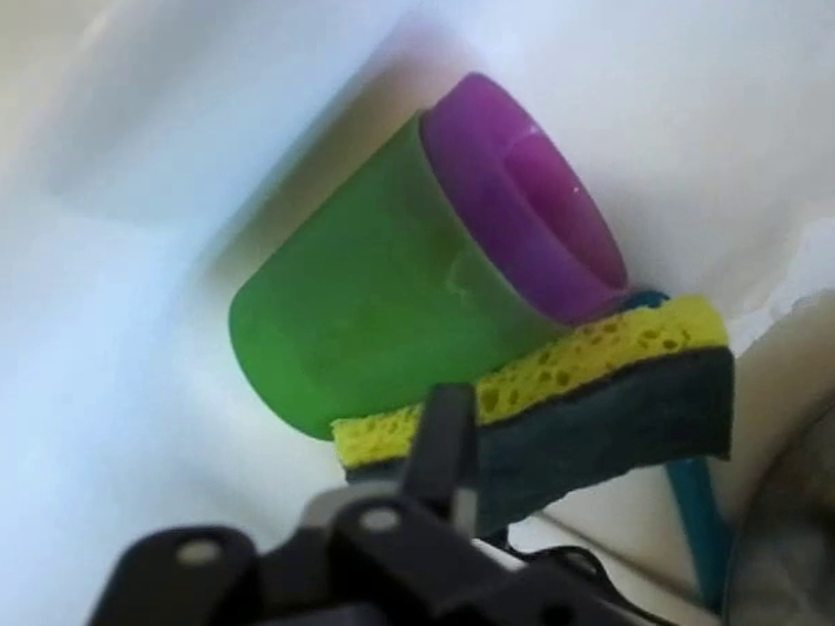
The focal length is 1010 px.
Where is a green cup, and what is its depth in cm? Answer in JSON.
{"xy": [384, 311], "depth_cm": 26.8}
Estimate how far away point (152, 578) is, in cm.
10.3
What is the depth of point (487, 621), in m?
0.090
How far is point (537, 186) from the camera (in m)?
0.284
